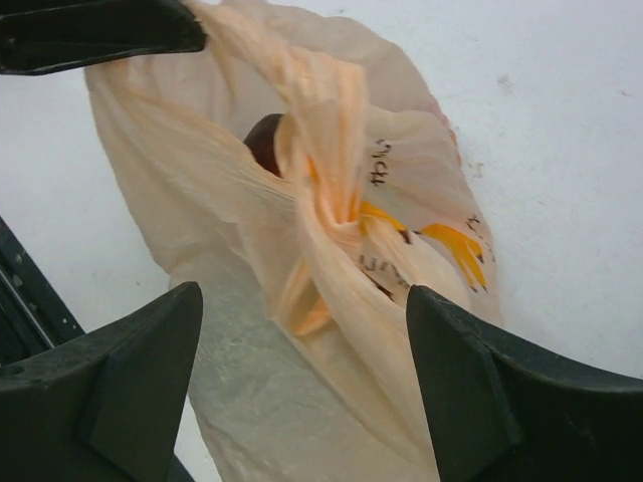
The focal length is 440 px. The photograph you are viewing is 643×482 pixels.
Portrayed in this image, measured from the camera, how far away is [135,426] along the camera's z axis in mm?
92

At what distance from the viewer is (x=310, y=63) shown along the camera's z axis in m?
0.171

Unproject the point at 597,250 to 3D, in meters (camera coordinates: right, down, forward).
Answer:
(0.221, 0.008, 0.352)

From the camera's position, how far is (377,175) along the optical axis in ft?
0.845

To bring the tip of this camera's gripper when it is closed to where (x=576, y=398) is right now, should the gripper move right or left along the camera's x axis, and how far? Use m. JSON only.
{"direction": "right", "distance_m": 0.040}

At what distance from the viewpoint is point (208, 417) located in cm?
24.0

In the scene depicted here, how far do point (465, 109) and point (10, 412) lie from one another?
1.398ft

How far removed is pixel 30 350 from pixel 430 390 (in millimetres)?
406

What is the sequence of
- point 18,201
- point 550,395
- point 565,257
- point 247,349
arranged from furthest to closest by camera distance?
point 18,201
point 565,257
point 247,349
point 550,395

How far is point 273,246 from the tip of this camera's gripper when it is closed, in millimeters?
60

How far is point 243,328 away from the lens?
0.239 metres

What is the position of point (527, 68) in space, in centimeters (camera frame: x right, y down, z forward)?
(19.8, -16.5, 41.9)

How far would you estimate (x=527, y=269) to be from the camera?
35.5 centimetres

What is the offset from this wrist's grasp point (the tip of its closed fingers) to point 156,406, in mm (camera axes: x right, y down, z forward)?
(-34, 22, -45)

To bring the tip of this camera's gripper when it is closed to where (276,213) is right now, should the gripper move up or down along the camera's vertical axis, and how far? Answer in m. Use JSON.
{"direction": "up", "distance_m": 0.031}

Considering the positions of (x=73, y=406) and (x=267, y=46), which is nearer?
(x=73, y=406)

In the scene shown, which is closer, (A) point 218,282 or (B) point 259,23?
(B) point 259,23

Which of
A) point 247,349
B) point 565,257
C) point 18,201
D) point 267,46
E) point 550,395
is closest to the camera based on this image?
point 550,395

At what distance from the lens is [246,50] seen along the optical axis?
0.176 meters

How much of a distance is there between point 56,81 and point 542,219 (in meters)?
0.546

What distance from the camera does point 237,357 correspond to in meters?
0.239

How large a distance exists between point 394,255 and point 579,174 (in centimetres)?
27.1

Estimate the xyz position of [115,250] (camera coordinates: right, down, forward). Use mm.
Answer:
(-200, 9, 416)

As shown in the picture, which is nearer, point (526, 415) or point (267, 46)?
point (526, 415)

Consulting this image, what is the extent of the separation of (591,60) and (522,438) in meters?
0.455

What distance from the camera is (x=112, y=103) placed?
19.4cm

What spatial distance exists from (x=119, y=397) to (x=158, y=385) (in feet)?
0.071
